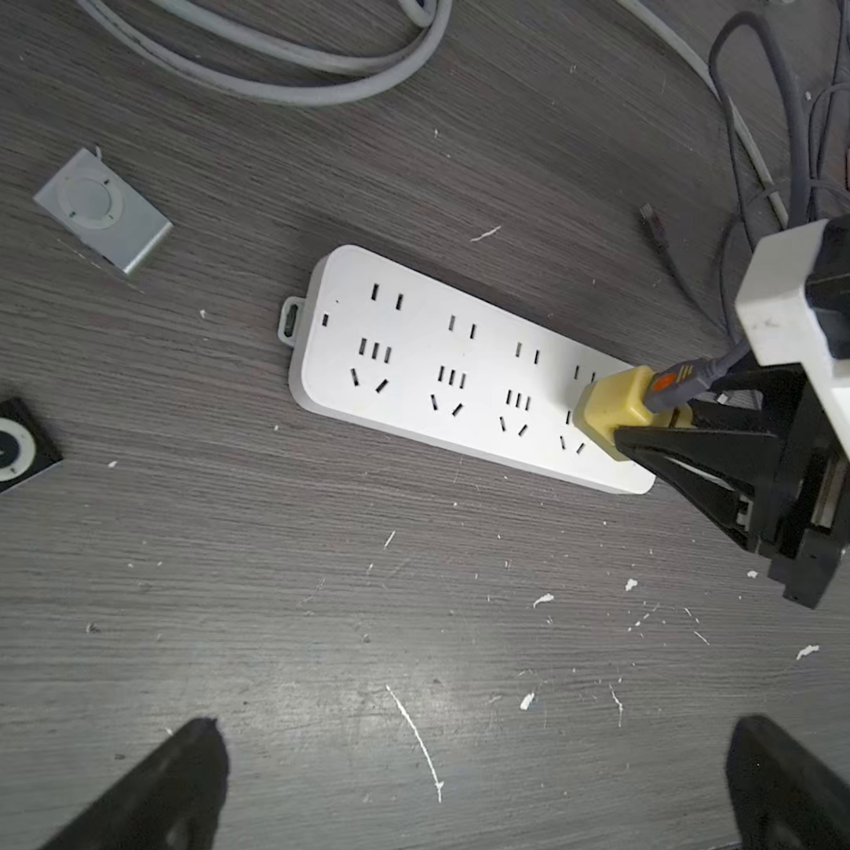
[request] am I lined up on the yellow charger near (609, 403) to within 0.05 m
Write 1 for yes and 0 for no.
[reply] 0
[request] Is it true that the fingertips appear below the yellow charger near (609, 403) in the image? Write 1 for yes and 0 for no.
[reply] 1
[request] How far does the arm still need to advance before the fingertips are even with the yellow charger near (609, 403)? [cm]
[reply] 18.1
